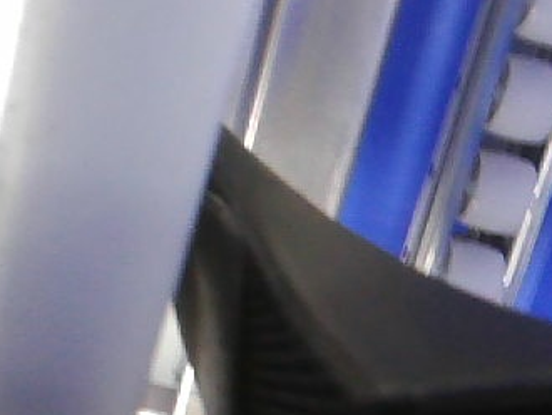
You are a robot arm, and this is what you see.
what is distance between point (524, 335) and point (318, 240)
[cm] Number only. 3
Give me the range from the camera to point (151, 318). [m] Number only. 0.08
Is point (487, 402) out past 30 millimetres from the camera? Yes.
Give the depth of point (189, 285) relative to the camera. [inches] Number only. 4
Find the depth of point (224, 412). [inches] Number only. 4
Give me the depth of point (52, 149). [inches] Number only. 3
